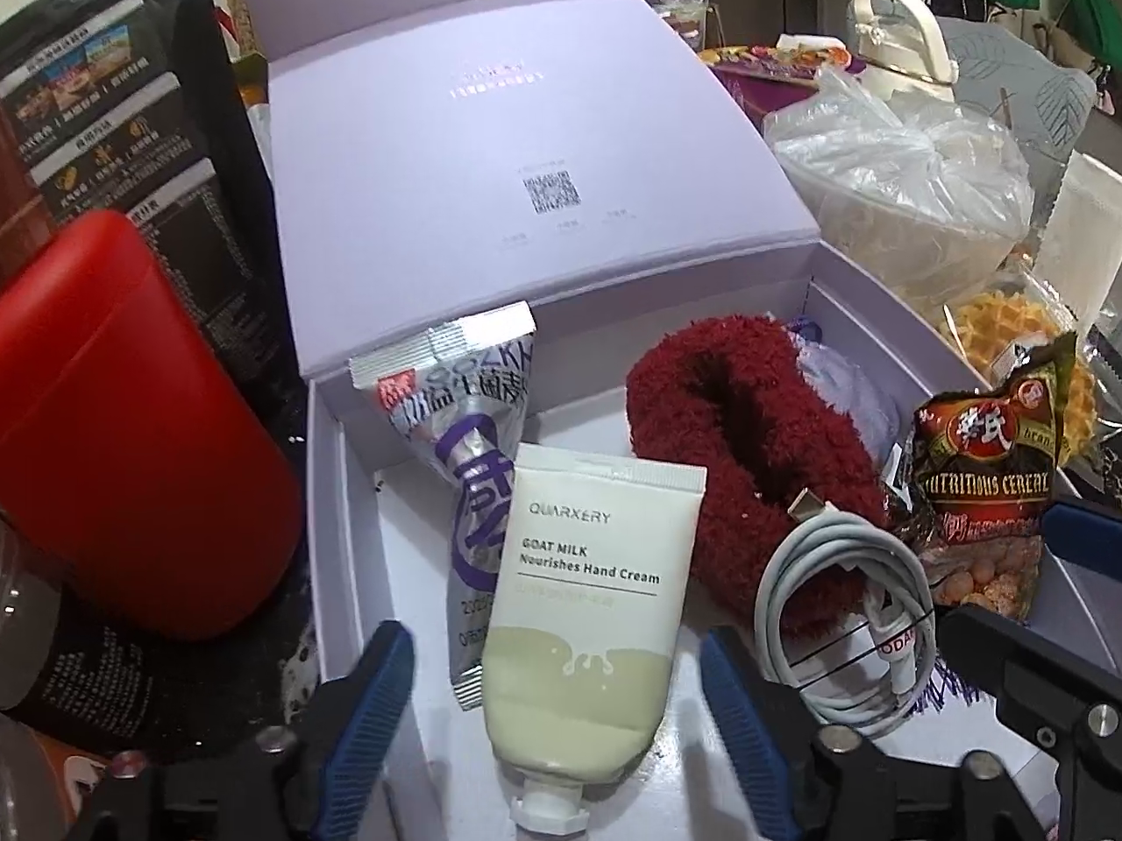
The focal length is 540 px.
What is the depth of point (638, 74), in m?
0.20
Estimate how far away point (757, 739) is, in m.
0.08
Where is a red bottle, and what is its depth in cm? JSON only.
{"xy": [138, 453], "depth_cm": 12.6}
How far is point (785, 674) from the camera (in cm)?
12.4
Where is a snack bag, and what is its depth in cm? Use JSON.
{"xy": [984, 448], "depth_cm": 11.4}
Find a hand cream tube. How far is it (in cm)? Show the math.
Location: (600, 535)
Edges: (489, 629), (671, 658)
Size in the image = √((671 − 489)² + (658 − 629)²) = 184 px
True size ≈ 4.8 cm
Distance = focal length × true size ÷ size in the image = 540 × 4.8 ÷ 184 = 14.1 cm
